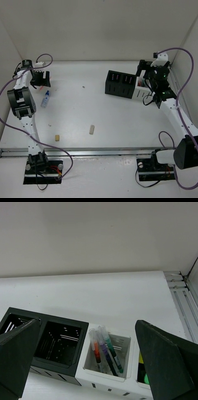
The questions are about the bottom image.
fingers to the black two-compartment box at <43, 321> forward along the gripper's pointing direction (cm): 10.6
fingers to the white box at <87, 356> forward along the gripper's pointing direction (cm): 3.4
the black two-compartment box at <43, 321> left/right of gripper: left
